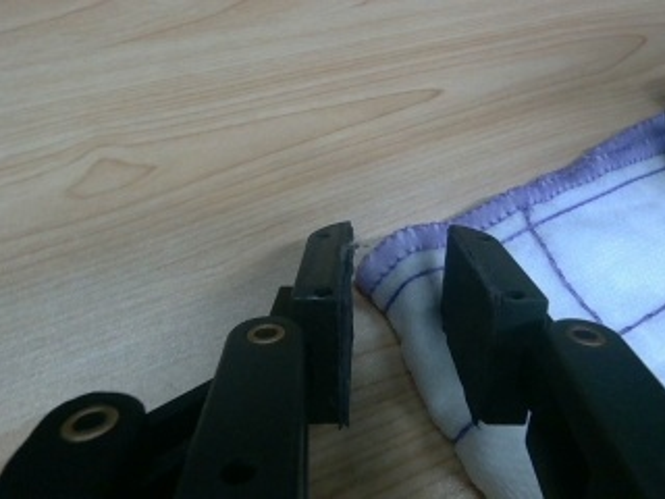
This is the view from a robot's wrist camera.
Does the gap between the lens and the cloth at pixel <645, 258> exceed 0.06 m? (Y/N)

Y

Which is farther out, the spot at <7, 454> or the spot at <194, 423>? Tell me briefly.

That's the spot at <7, 454>.

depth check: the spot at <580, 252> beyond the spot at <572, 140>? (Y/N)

N

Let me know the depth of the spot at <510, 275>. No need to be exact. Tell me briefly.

Maybe 0.08 m.

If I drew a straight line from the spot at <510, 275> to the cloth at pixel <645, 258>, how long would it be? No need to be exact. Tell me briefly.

Straight line: 0.06 m.

